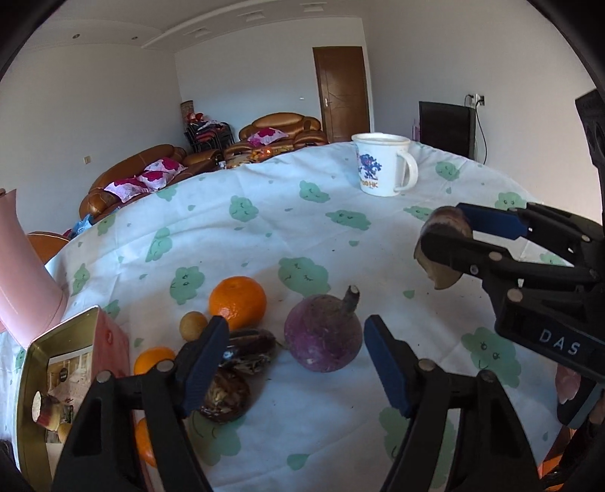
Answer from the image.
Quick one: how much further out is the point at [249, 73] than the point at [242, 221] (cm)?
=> 271.2 cm.
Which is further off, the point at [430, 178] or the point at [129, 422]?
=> The point at [430, 178].
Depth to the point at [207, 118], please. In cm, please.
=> 353.2 cm.
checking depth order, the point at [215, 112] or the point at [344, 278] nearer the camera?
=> The point at [344, 278].
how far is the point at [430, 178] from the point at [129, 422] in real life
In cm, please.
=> 48.0 cm.
